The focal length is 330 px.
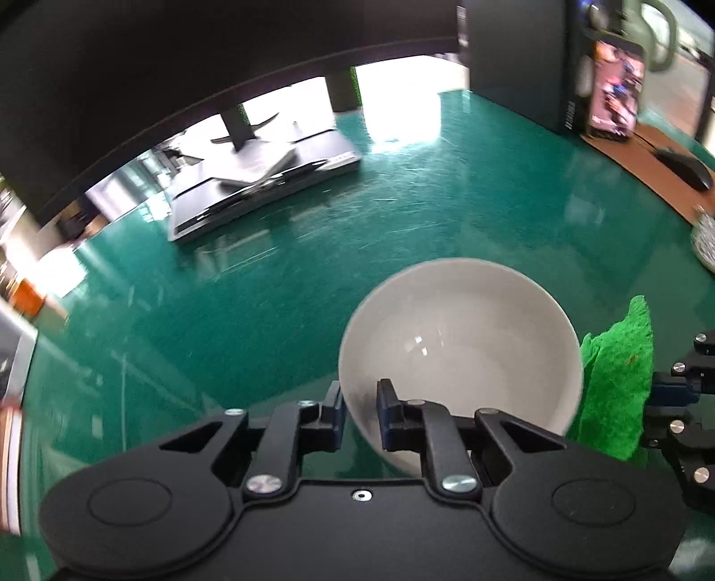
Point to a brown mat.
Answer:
(644, 156)

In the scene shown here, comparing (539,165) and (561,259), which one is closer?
(561,259)

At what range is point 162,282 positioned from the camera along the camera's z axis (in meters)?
0.29

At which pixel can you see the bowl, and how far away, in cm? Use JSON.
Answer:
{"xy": [460, 339], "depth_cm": 16.5}

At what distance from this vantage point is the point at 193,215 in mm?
323

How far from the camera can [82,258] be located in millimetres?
365

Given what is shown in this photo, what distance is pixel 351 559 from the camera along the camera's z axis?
42mm

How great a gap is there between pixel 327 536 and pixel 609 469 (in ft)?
0.20

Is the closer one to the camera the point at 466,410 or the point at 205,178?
the point at 466,410

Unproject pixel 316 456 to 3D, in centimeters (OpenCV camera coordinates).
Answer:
(-2.6, 8.4, 17.3)

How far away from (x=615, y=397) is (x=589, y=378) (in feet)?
0.06

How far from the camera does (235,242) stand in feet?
0.97

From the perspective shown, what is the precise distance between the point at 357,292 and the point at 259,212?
157 millimetres

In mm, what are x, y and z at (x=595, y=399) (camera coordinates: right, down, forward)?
(105, 41, 120)

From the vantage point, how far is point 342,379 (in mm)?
135

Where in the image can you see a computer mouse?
(683, 167)

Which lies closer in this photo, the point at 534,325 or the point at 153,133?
the point at 534,325

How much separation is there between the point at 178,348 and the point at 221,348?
44 mm

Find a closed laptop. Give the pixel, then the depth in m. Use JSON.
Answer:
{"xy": [264, 188], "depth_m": 0.319}

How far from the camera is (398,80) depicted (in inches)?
23.57

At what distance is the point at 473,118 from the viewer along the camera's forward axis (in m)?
0.39
